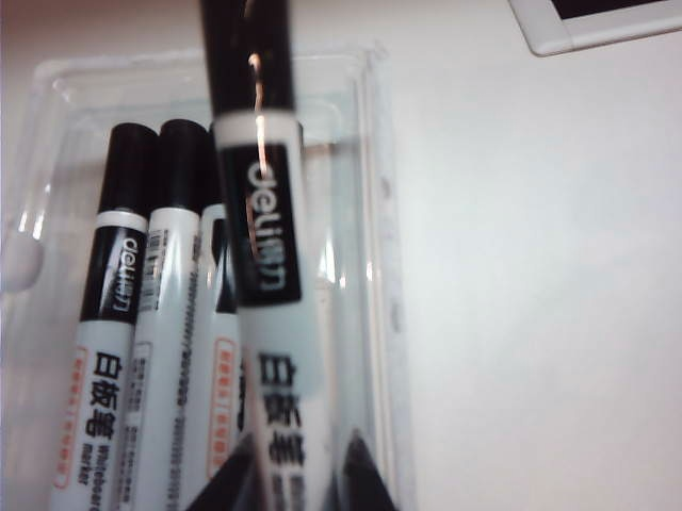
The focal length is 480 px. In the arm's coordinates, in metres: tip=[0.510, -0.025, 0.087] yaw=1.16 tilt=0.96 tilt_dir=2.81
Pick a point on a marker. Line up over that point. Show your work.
Marker: pixel (83, 483)
Spot straight below the gripper: (328, 461)
Gap right in the image ~ -0.056 m
Gap up in the image ~ -0.007 m
Image right, in the arm's axes = (cos(yaw), sin(yaw)) = (cos(1.16), sin(1.16)) = (0.399, 0.917)
Image up, in the arm's axes = (-sin(yaw), cos(yaw)) = (-0.917, 0.399)
Move = gap right * image right + gap up * image up = -0.056 * (0.399, 0.917) + (-0.007) * (-0.917, 0.399) = (-0.016, -0.054) m
Target = tip + move = (0.510, -0.025) + (-0.016, -0.054) = (0.494, -0.079) m
Distance to move = sqrt((-0.016)**2 + (-0.054)**2) = 0.056 m
Lined up to begin with (within 0.02 m)? 0.056 >= 0.02, so no
